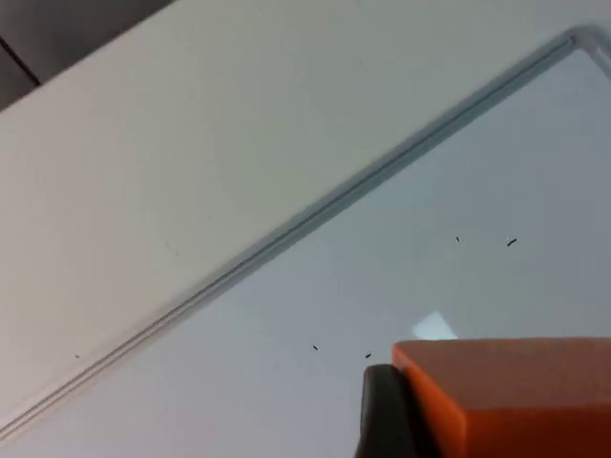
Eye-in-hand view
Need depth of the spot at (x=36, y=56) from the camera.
About 0.53 metres.
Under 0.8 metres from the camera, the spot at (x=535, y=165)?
Yes.
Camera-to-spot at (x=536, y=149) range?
About 0.45 metres.
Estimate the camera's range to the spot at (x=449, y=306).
About 0.42 metres.
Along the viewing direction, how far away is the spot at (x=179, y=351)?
About 0.41 metres.
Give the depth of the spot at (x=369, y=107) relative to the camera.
About 0.46 metres.
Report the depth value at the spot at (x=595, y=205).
About 0.44 metres.
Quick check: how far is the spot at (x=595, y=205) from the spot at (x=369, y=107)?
About 0.18 metres.
